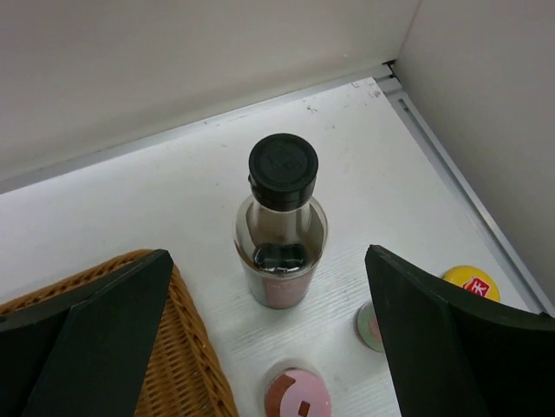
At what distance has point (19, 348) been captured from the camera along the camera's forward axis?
0.063m

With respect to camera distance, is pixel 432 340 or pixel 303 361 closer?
pixel 432 340

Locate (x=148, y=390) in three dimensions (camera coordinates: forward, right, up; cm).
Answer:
(32.4, -12.5, -17.2)

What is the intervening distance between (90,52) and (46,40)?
0.038 m

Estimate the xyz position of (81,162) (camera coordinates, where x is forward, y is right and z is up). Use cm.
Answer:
(44.0, -25.7, 6.4)

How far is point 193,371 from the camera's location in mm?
332

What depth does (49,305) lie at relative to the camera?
8.7 centimetres

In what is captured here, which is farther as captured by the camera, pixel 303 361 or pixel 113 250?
pixel 113 250

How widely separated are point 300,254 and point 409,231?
9.42 inches

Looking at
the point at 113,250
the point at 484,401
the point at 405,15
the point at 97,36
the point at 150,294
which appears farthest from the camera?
the point at 405,15

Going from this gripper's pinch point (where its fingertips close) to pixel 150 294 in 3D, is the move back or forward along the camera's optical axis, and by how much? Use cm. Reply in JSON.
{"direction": "back", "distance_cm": 2.5}

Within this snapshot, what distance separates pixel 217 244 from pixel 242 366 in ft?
0.437

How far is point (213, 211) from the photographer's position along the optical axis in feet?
1.348

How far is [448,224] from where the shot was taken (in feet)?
1.341

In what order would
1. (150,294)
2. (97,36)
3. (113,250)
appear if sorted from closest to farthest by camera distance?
(150,294), (97,36), (113,250)

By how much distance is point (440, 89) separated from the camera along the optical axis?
471 mm

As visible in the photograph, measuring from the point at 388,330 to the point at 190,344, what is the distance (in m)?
0.224

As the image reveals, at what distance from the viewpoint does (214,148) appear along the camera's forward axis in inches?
17.62

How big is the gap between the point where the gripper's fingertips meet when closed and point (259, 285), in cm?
12.2

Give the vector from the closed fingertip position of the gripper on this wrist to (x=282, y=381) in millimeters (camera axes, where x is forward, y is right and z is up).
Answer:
(95, 7, -103)

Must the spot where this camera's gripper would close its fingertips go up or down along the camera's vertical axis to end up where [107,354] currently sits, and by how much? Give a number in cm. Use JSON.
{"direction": "down", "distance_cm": 2.1}

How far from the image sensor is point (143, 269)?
0.119m

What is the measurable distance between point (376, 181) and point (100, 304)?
38.6cm

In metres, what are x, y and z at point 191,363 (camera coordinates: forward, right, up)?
(0.335, -0.087, -0.150)

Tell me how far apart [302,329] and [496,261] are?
25.2cm

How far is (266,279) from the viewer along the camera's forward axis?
0.229 meters

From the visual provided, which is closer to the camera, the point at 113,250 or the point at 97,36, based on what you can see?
the point at 97,36
